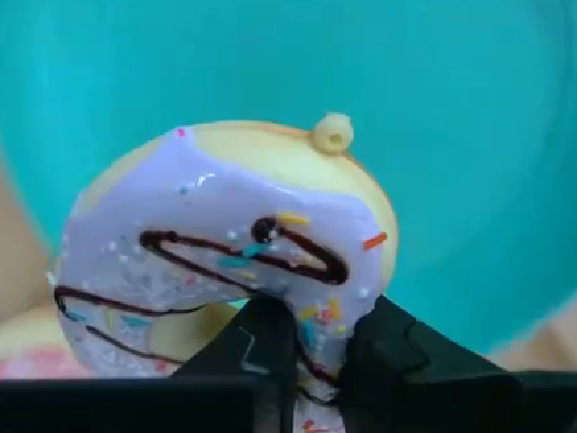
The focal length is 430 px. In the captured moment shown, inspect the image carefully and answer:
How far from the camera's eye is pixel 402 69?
14.1 cm

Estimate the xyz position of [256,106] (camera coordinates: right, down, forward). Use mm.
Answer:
(-11, -37, 145)

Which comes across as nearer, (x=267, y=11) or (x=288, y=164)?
(x=288, y=164)

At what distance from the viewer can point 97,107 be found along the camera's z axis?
144 mm

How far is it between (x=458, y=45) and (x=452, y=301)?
0.09 metres

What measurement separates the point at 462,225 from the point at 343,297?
0.326ft

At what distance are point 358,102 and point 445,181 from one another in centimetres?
4.2

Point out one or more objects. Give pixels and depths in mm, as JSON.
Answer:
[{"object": "teal plate", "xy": [478, 100], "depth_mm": 143}, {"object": "lilac sprinkled donut", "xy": [229, 233], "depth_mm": 75}]

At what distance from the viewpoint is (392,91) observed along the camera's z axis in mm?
144

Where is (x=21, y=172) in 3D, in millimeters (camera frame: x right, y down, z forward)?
(-92, -15, 145)

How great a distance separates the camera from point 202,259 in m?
0.08

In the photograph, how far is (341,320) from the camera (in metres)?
0.08

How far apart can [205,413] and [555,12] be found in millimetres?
149

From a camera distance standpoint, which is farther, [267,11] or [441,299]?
[441,299]

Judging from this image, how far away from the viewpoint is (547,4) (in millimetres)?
129

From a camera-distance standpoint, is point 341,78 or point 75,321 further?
point 341,78

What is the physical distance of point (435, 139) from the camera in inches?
5.87

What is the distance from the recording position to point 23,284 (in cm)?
16.8
